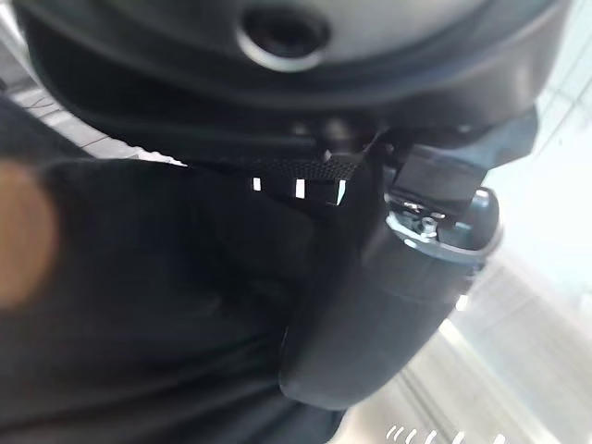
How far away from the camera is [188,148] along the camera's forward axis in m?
0.064

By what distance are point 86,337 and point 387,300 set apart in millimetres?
90

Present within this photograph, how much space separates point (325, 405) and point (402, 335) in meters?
0.034

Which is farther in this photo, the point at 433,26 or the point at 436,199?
the point at 436,199

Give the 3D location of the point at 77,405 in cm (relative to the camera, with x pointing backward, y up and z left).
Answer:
(-8.1, -5.0, 6.8)

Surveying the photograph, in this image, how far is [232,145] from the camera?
61 millimetres

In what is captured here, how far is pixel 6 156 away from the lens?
0.088 m

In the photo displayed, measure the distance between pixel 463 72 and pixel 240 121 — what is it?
0.128 feet

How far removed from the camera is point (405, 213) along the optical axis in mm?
58

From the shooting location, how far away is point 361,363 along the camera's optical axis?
7.1 cm

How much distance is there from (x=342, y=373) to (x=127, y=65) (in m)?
0.080

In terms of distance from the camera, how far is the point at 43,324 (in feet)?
0.267

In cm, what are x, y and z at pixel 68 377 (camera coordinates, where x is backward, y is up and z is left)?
(-8.1, -4.2, 7.0)

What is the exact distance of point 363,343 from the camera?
0.067m

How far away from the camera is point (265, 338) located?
9.2 cm

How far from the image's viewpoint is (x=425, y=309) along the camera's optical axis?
0.060 m

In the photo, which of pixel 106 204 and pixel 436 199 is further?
pixel 106 204

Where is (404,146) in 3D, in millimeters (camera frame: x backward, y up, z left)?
(-56, 17, -19)

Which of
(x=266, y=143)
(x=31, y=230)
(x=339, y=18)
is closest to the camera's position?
(x=339, y=18)

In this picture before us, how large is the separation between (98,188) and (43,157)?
0.021m

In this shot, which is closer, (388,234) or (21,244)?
(388,234)

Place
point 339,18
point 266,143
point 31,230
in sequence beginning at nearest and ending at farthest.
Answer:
1. point 339,18
2. point 266,143
3. point 31,230

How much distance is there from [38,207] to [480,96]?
11.8 cm
